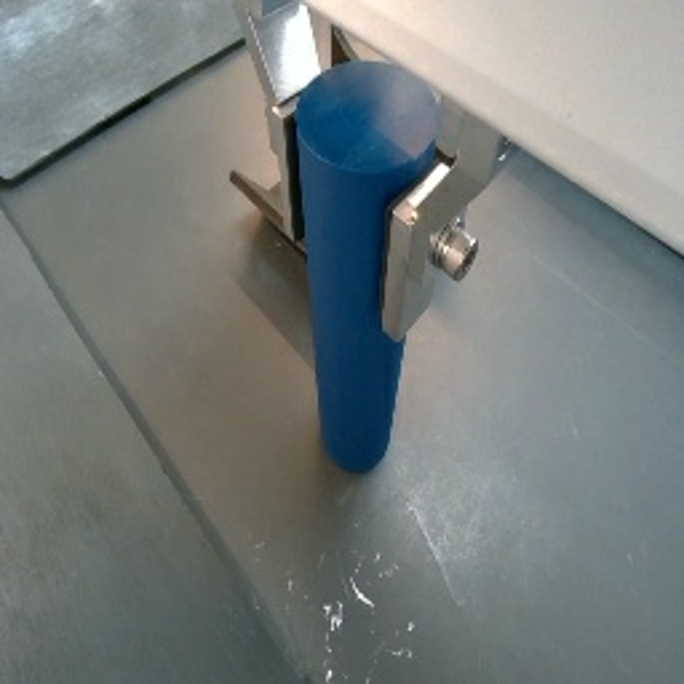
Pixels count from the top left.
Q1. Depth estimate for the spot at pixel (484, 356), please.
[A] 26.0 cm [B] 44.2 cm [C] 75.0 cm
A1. A

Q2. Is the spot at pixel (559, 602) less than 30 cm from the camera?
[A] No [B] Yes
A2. B

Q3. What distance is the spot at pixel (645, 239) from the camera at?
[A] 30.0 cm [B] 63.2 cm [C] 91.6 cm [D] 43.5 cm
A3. A

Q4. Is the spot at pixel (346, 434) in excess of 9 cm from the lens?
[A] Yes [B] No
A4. A

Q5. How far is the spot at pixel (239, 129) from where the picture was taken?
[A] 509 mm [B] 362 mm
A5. B

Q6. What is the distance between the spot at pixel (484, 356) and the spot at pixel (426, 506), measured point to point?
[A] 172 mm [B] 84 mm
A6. B

